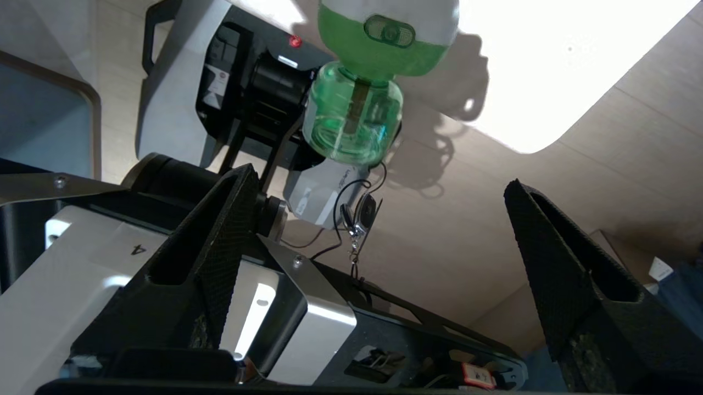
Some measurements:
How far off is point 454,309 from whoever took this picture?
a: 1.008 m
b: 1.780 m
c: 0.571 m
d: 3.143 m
b
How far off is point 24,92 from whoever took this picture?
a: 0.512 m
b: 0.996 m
b
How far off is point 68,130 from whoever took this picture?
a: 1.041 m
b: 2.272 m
a
